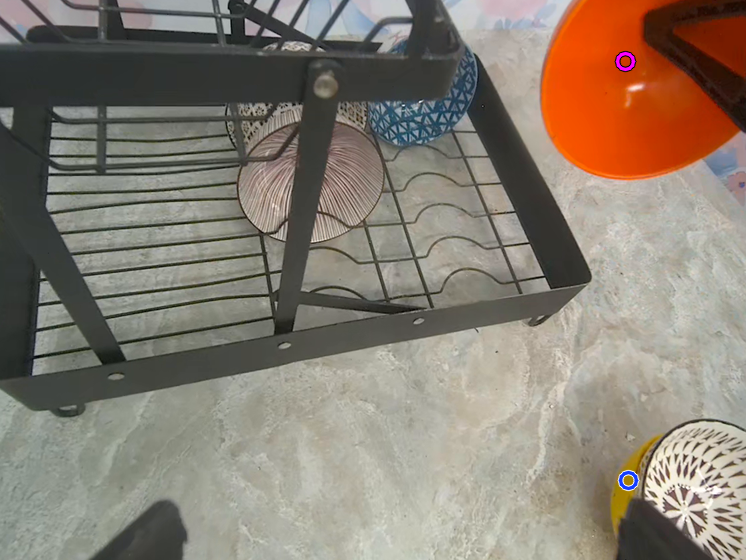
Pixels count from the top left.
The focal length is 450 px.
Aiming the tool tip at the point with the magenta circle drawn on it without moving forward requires 127 mm to the right and 70 mm up.
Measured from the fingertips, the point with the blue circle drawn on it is 288 mm away.
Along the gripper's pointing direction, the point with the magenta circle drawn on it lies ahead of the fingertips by 207 mm.
